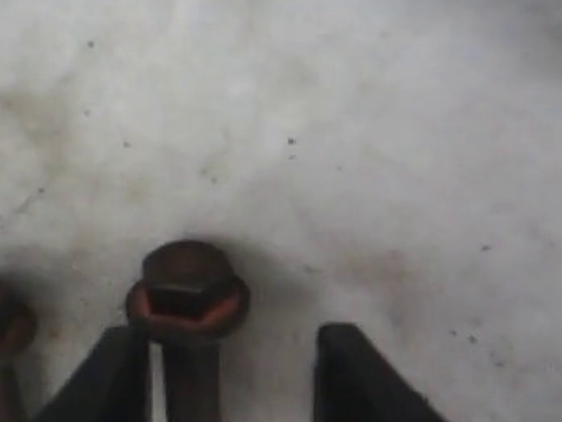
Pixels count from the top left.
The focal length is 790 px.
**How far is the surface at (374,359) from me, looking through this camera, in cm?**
Looks like 10.6 cm.

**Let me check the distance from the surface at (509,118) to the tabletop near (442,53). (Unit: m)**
It comes to 0.015 m.

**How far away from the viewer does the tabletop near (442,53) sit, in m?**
It's about 0.123 m away.

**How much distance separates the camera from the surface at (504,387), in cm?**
Roughly 14.9 cm from the viewpoint.

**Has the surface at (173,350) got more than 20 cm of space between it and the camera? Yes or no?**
no

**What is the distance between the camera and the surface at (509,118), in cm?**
Looks like 12.7 cm.

